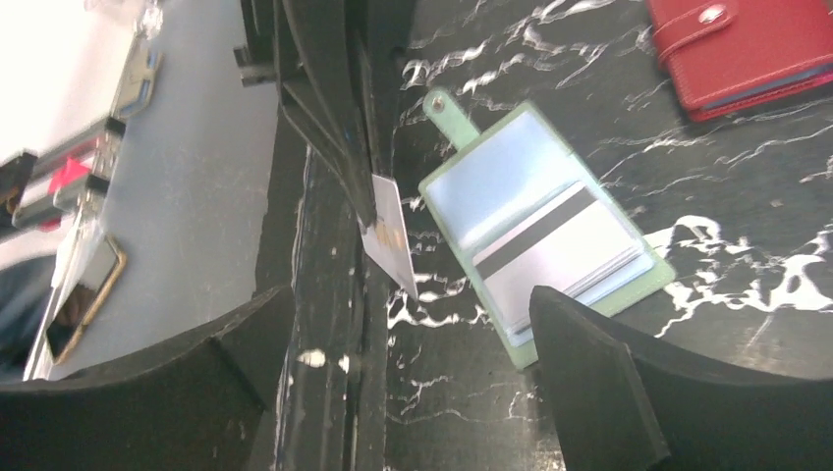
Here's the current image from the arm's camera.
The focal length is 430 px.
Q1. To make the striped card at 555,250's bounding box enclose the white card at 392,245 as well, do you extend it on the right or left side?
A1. left

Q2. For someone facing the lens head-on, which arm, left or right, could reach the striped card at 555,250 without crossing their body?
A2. left

